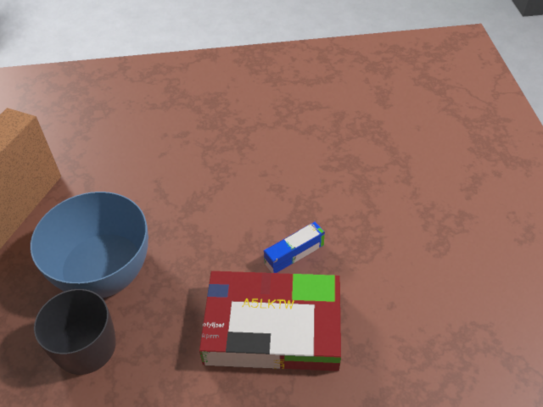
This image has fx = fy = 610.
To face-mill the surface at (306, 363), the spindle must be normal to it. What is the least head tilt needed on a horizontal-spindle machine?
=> Approximately 0 deg
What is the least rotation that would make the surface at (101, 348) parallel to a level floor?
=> Approximately 87 deg
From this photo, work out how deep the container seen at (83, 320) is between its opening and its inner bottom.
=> Approximately 4.8 centimetres
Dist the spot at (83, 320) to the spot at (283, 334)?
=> Approximately 20.0 centimetres
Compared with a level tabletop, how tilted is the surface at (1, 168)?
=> Approximately 90 deg
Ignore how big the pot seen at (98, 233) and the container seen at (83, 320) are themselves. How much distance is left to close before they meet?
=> Approximately 0.4 centimetres
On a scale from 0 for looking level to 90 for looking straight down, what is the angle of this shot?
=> Approximately 50 deg
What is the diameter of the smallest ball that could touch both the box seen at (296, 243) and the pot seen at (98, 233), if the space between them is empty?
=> Approximately 11.6 centimetres
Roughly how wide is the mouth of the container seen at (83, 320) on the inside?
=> Approximately 6.3 centimetres
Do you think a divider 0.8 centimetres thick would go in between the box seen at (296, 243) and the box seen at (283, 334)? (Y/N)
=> Y
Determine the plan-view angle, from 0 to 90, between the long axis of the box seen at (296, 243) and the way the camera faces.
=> Approximately 57 deg
